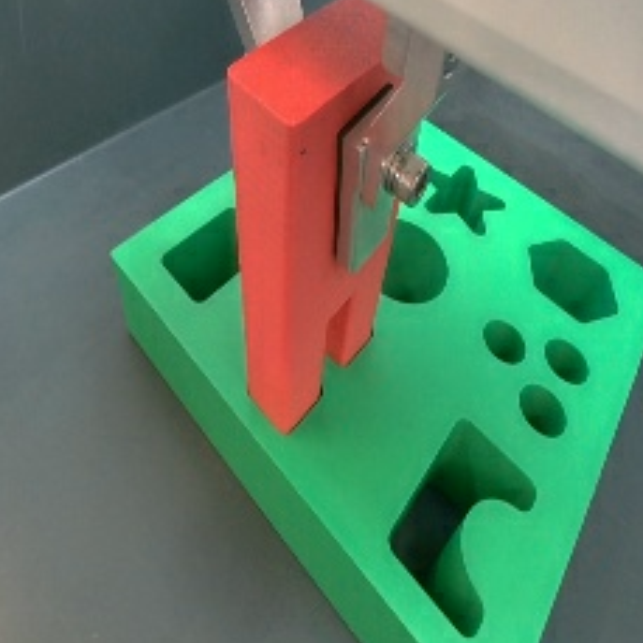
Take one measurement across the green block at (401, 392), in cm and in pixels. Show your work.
True span ≈ 24.1 cm
Edges: (256, 501), (602, 242)
Span in the image = √((602 - 256)² + (501 - 242)²) = 432 px
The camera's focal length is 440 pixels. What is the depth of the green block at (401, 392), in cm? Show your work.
Distance from the camera = focal length · true span / span in the image = 440 · 24.1 / 432 = 24.5 cm
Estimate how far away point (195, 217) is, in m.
0.25
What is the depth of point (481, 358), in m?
0.22
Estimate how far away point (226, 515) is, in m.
0.22
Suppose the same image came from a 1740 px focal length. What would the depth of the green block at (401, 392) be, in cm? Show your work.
Distance from the camera = focal length · true span / span in the image = 1740 · 24.1 / 432 = 97.1 cm
